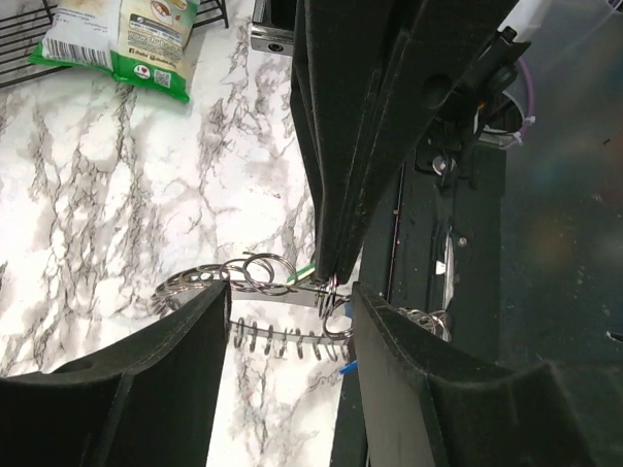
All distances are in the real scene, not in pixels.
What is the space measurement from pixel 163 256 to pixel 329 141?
367mm

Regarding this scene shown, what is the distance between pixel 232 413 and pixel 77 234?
0.257m

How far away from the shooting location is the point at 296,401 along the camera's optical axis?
40.2 cm

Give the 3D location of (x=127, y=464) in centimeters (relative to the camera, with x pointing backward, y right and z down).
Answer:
(-6.6, -3.1, 3.9)

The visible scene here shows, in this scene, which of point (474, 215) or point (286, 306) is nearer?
point (286, 306)

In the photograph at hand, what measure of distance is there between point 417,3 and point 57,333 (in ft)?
1.477

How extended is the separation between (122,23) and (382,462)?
508 mm

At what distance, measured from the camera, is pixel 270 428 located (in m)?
0.391

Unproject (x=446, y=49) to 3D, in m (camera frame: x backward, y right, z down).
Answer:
(-0.097, 0.032, -0.044)

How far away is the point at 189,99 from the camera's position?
49.7 cm

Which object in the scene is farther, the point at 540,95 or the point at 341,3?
the point at 540,95

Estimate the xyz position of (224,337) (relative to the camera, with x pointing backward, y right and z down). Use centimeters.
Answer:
(-13.4, -2.9, 3.5)

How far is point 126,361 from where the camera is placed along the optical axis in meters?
0.076

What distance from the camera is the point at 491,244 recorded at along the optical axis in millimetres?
474

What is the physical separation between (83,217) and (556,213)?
55.9cm

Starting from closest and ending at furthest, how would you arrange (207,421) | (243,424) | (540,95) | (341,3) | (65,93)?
(341,3) → (207,421) → (243,424) → (65,93) → (540,95)

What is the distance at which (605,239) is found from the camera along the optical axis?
1.599ft

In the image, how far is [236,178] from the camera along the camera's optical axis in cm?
47.9

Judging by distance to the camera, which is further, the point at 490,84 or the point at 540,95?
the point at 540,95

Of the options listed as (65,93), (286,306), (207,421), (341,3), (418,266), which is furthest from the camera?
(65,93)

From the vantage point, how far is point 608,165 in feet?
1.717

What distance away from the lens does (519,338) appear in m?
0.439

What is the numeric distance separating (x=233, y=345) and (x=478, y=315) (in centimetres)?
26.7
